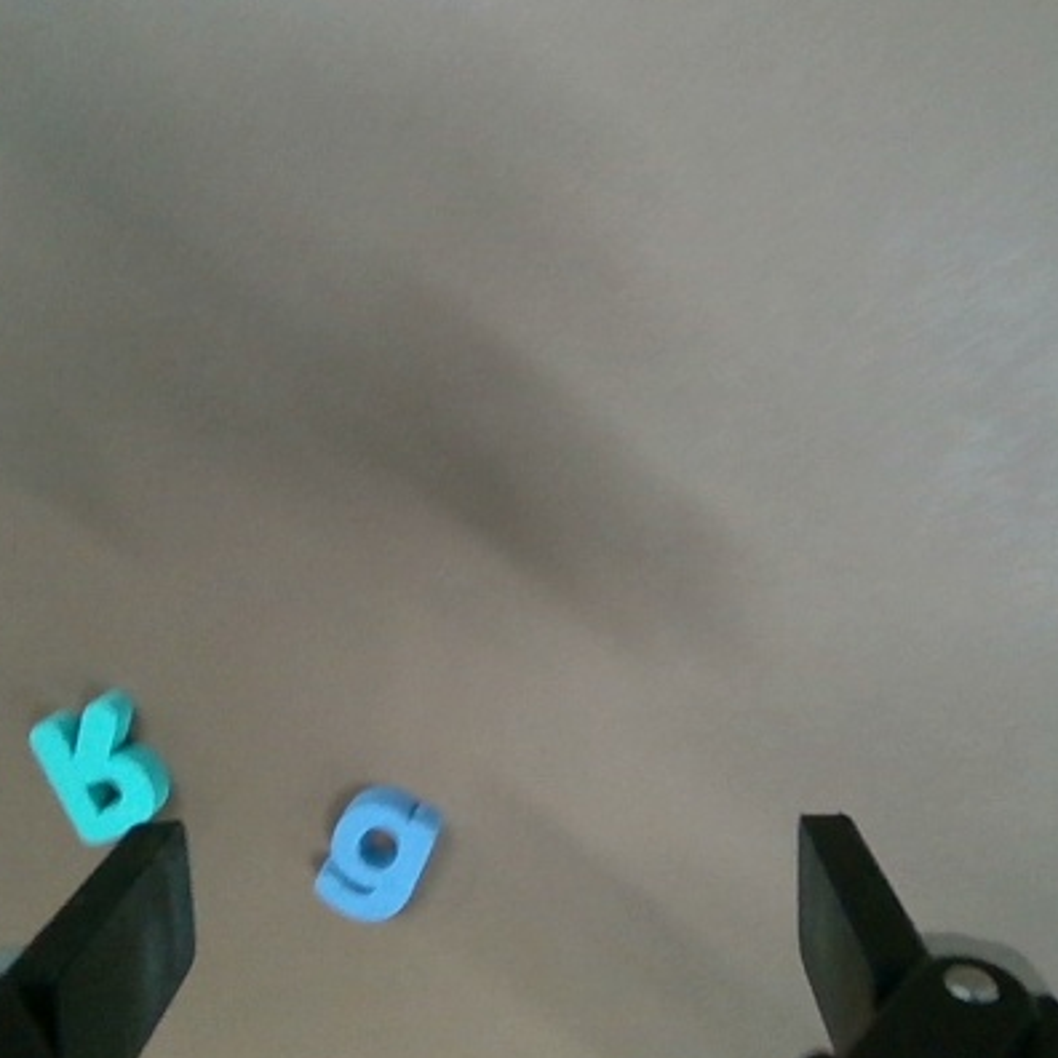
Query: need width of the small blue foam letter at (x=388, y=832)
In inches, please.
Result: Approx. 0.9 in
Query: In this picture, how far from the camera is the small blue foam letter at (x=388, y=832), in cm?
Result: Approx. 25.7 cm
